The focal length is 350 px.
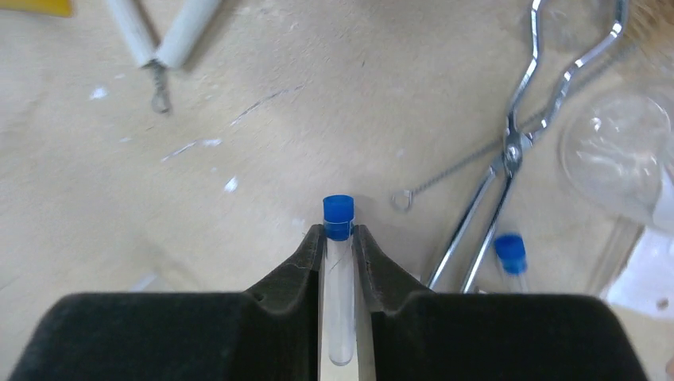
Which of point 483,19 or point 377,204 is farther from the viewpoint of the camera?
point 377,204

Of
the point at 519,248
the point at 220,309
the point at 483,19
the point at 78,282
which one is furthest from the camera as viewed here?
the point at 78,282

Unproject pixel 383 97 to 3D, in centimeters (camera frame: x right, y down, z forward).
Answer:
(1.7, -4.3, 15.0)

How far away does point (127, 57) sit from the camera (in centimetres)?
14.9

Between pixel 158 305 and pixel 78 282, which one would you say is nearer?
pixel 158 305

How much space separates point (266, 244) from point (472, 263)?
104 millimetres

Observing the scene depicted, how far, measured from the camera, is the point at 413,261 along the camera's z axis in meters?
0.174

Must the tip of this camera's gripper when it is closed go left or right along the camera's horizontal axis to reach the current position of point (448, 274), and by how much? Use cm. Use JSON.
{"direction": "right", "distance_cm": 5.5}

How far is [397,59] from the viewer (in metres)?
0.145

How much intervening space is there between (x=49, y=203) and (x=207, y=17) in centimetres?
12.7

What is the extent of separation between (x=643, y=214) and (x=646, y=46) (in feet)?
0.247

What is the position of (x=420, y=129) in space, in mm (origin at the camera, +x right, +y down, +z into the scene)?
(34, -30, 154)

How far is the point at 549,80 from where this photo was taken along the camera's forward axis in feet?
0.474

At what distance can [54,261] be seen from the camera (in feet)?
0.603

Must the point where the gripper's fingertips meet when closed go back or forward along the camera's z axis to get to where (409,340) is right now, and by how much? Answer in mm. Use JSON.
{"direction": "back", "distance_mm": 111}

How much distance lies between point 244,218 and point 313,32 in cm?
9.2

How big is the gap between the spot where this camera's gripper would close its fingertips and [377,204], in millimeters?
26

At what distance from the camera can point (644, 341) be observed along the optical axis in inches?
7.20

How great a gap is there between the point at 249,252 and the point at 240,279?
17 millimetres

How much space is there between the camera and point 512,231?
6.56 inches

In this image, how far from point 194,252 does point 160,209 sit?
2.7 centimetres

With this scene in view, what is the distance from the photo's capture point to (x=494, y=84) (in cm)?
14.6

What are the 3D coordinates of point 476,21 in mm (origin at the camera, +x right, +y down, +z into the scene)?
(54, -71, 139)

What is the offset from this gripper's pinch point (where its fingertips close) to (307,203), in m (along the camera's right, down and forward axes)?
(-0.016, -0.012, 0.017)

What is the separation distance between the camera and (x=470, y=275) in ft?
0.570

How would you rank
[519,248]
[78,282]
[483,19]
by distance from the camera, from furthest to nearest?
1. [78,282]
2. [519,248]
3. [483,19]
